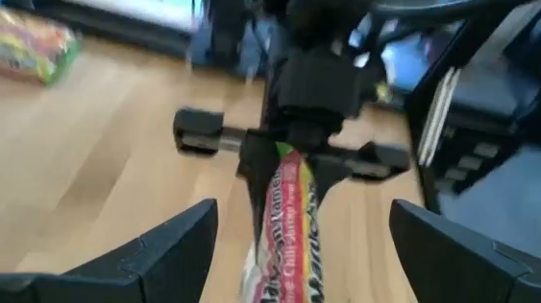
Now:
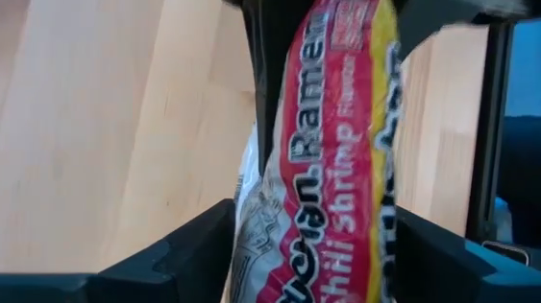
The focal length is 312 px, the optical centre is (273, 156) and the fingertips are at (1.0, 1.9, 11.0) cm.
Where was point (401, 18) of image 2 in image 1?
[316, 173]
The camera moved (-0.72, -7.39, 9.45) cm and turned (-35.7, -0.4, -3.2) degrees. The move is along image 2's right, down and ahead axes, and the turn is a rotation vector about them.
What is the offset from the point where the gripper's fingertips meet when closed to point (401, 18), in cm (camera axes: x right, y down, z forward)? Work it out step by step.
Same point in image 1: (316, 173)
Lens distortion: small
Without the rotation = (316, 173) rotated by (35.7, 0.4, 3.2) degrees = (331, -40)
Parallax in x = 331 − 401 = -70 px
Pixels from centre = 331 − 273 = 58 px
Depth = (focal length × move right − pixels from centre × move ahead) ÷ parallax = (312 × (-0.72) − 58 × 9.45) ÷ (-70) = (-224.64 − 548.1) ÷ (-70) = -772.74 ÷ (-70) = 11.0 cm
Right of the camera = (x − centre x) × depth ÷ focal length = (401 − 273) × 11.0 ÷ 312 = 4.5 cm
Down from the camera = (y − centre y) × depth ÷ focal length = (18 − 156) × 11.0 ÷ 312 = -4.9 cm
Offset = (right, down, depth) − fingertips = (4.5, -4.9, 11.0) − (1.0, 1.9, 11.0) = (3.5, -6.8, 0.0) cm
Between the fingers? no
